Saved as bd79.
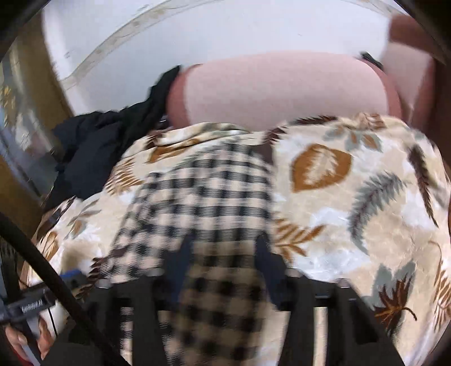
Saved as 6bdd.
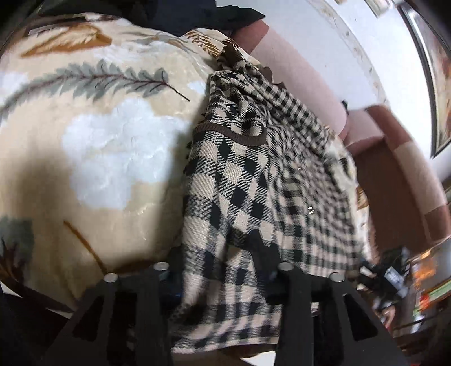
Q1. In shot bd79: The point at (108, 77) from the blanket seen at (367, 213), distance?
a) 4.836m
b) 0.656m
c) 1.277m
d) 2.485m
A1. c

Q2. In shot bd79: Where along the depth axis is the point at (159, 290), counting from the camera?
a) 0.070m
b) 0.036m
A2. a

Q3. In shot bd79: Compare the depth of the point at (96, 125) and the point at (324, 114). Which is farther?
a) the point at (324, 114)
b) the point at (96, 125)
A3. b

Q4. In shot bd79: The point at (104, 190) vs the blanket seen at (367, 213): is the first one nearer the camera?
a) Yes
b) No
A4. b

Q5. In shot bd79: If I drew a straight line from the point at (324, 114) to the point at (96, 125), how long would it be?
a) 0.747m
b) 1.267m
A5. a

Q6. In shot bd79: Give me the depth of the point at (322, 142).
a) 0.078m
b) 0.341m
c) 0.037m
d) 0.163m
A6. b

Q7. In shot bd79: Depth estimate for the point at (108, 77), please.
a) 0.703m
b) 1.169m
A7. a

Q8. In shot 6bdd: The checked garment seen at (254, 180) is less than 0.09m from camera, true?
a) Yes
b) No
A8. b

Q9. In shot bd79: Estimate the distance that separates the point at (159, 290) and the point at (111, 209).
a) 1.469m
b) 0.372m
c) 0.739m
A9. b

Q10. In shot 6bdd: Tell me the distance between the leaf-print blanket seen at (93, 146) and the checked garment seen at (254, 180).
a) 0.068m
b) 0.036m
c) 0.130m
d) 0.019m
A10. c

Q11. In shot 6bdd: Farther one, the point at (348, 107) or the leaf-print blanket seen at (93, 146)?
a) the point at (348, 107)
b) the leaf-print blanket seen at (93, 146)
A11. a

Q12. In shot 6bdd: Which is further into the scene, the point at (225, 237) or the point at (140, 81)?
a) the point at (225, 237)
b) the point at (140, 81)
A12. b

